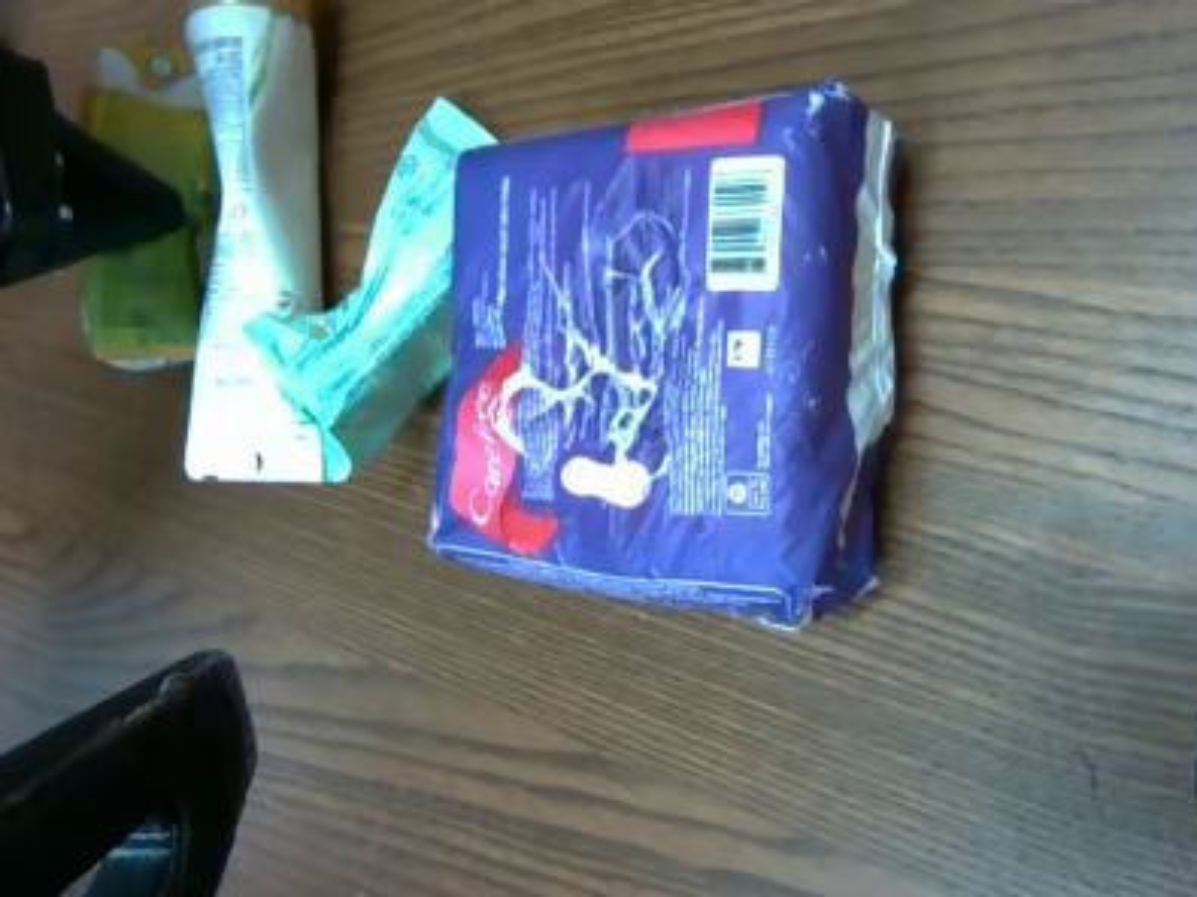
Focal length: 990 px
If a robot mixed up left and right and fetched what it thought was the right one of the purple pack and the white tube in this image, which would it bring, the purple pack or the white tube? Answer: The white tube.
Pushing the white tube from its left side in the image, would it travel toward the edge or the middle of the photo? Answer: The middle.
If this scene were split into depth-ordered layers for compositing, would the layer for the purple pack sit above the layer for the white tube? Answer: Yes.
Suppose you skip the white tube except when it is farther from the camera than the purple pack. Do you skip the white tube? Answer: No.
